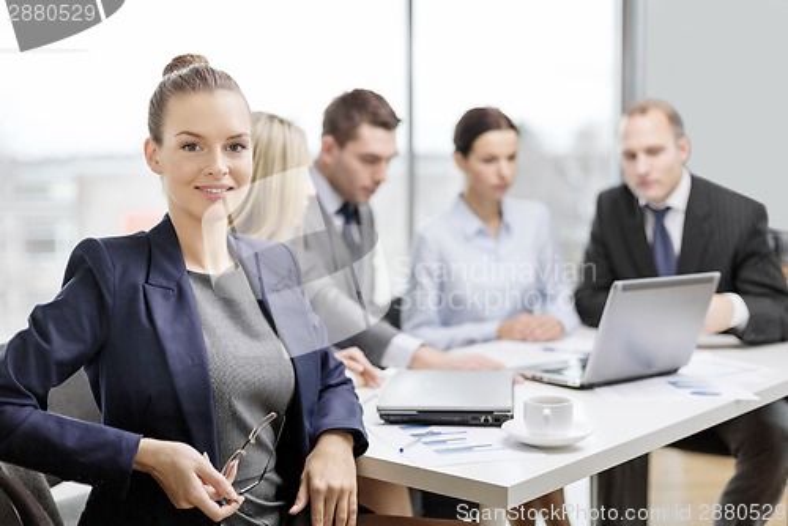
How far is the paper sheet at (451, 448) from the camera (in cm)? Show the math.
Opposite edges: (382, 444), (529, 449)
Actual size ≈ 25.0 cm
Apparent size = √((529 − 382)² + (449 − 444)²) = 147 px
Focal length ≈ 980 px
Depth = focal length × actual size ÷ apparent size = 980 × 25.0 ÷ 147 = 166.7 cm
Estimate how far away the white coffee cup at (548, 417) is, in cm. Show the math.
Opposite edges: (522, 416), (573, 415)
Actual size ≈ 8.5 cm
Apparent size = √((573 − 522)² + (416 − 415)²) = 51 px
Depth = focal length × actual size ÷ apparent size = 980 × 8.5 ÷ 51 = 163.3 cm
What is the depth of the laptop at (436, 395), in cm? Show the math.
Opposite edges: (378, 397), (513, 397)
Actual size ≈ 25.3 cm
Apparent size = 513 − 378 = 135 px
Depth = focal length × actual size ÷ apparent size = 980 × 25.3 ÷ 135 = 183.7 cm
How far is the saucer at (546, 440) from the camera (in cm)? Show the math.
Opposite edges: (502, 430), (591, 433)
Actual size ≈ 14.6 cm
Apparent size = √((591 − 502)² + (433 − 430)²) = 89 px
Depth = focal length × actual size ÷ apparent size = 980 × 14.6 ÷ 89 = 160.8 cm
